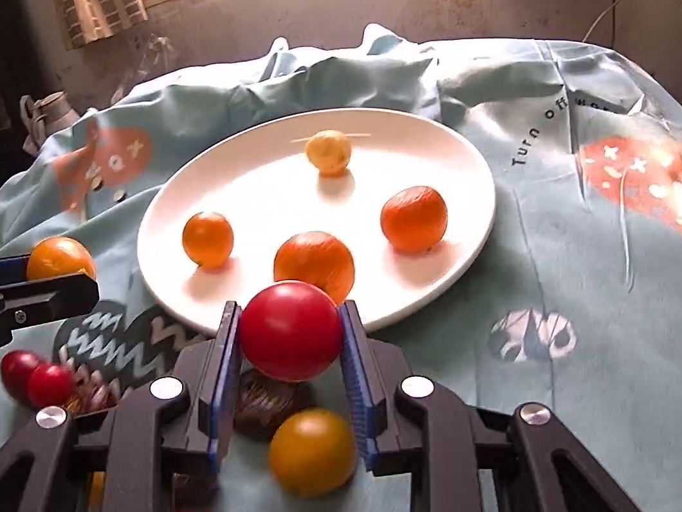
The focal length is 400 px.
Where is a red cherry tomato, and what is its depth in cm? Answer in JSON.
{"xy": [289, 328], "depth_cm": 10.4}
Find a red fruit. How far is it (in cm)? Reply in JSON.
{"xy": [49, 387], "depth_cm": 18.8}
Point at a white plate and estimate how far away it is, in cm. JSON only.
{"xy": [257, 178], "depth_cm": 35.2}
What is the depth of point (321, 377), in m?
0.19
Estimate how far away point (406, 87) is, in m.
0.37
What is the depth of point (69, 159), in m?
0.41
